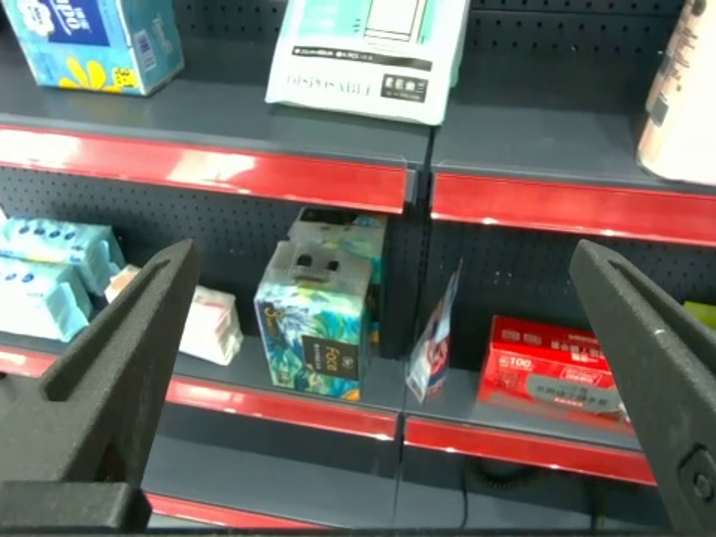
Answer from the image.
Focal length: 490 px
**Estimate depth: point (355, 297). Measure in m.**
0.594m

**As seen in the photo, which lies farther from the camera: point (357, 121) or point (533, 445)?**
point (533, 445)

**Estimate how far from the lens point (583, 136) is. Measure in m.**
0.468m

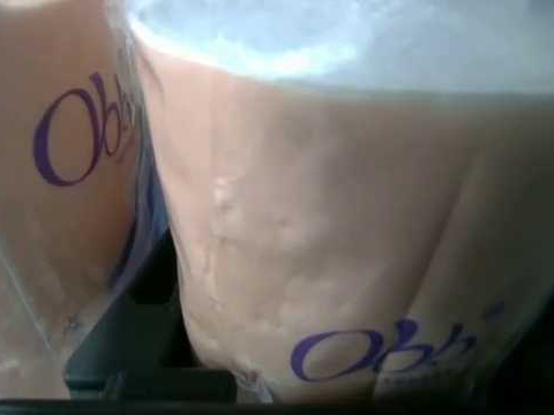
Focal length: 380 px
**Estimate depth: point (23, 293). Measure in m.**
0.089m

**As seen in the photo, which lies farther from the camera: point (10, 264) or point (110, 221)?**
point (110, 221)

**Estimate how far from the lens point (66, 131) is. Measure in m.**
0.085m

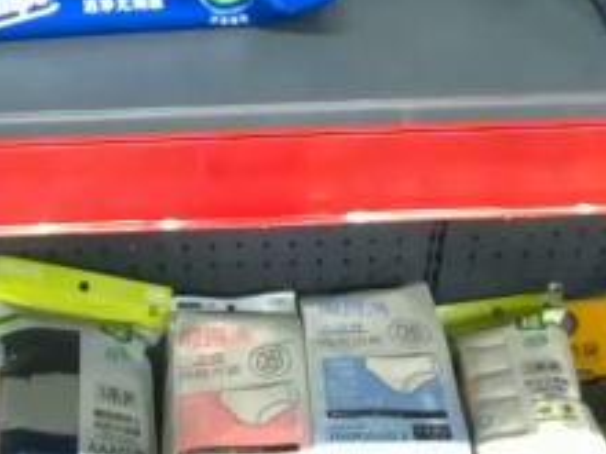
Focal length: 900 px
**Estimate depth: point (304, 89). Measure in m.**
0.367m

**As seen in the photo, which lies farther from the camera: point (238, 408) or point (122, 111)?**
point (238, 408)

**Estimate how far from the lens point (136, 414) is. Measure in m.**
0.732m

